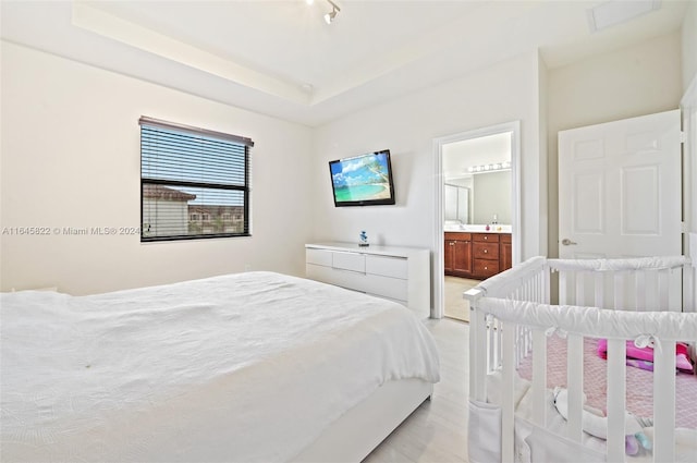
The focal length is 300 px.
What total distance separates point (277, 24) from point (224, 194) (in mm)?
2172

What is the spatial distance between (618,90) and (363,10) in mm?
2446

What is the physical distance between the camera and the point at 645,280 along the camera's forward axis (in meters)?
1.95

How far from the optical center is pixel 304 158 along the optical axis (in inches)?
190

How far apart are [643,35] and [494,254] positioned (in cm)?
329

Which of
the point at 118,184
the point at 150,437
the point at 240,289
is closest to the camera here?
the point at 150,437

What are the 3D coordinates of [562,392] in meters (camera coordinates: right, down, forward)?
(0.91, 0.69, 1.27)

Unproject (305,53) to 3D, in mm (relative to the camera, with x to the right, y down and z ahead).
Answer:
(-450, -1858, 3098)

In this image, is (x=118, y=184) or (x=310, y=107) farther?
(x=310, y=107)

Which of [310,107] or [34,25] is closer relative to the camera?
[34,25]

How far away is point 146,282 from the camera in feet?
10.7

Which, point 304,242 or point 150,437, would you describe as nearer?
point 150,437

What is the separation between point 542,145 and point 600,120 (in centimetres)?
60

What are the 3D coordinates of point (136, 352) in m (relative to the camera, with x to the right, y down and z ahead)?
(-0.81, 0.46, 1.13)

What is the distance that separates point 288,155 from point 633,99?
4.00 meters

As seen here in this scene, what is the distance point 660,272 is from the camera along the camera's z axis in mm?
1992

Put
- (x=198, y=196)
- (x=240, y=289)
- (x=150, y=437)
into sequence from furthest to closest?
(x=198, y=196), (x=240, y=289), (x=150, y=437)

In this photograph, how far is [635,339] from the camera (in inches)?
34.0

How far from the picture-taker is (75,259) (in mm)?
2848

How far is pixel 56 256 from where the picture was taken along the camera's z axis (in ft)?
9.04

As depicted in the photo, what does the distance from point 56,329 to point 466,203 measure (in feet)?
20.7

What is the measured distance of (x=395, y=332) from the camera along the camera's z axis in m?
1.51

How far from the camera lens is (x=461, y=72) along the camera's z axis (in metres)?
3.15
